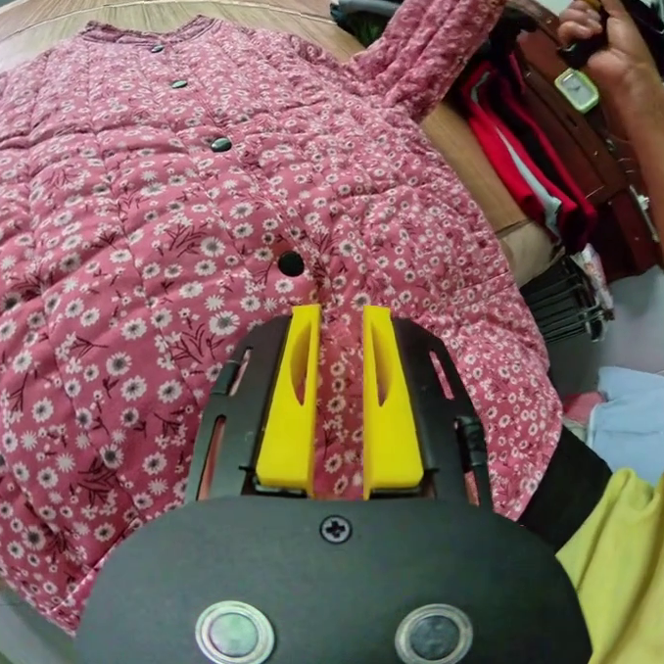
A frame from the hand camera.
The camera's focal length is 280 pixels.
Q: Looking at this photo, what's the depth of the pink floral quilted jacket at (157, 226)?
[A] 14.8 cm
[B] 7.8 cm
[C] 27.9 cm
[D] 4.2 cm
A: [A]
